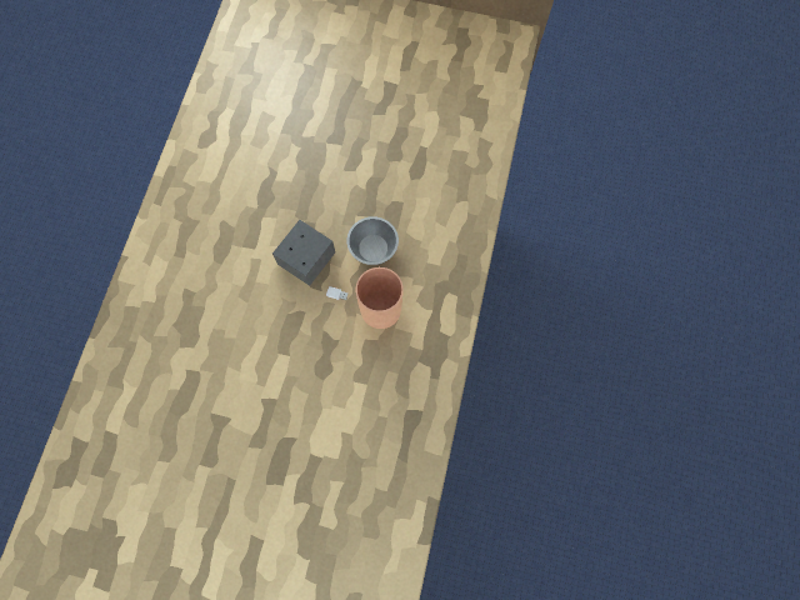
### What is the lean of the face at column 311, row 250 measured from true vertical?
90 deg.

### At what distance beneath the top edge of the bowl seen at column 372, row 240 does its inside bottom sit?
33 millimetres.

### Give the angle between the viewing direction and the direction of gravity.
17 deg.

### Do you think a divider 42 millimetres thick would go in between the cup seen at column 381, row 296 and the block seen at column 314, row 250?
Yes.

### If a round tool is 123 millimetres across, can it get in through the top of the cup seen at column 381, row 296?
No.

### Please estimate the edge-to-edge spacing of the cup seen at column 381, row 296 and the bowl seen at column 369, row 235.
30 millimetres.

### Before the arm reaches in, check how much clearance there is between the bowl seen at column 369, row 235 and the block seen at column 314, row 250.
22 millimetres.

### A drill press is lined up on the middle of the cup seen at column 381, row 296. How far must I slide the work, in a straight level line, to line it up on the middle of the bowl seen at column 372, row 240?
106 millimetres.

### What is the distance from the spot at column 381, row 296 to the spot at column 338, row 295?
71 millimetres.

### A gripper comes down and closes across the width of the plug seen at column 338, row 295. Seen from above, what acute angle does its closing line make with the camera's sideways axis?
75 deg.

